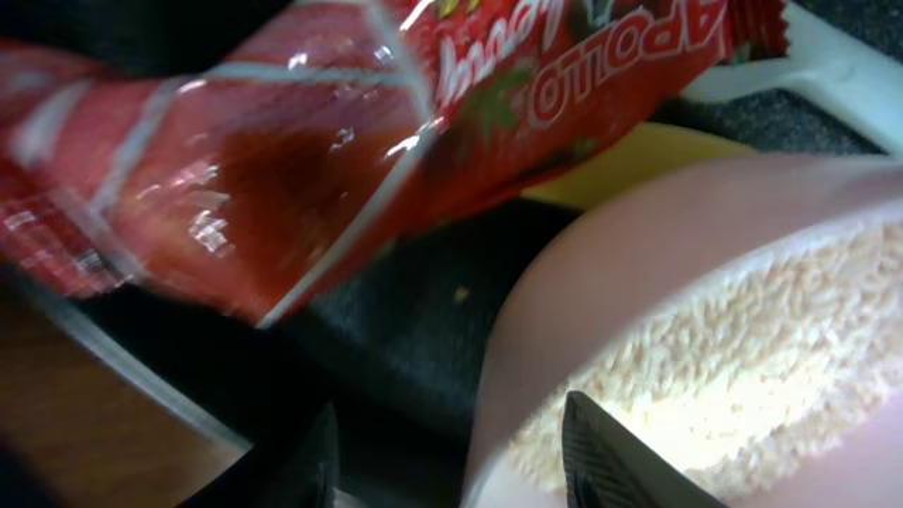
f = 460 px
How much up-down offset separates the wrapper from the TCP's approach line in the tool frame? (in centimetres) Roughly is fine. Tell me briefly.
Shift 5 centimetres up to line up.

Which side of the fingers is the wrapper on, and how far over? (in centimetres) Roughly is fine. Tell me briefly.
3 centimetres to the left.

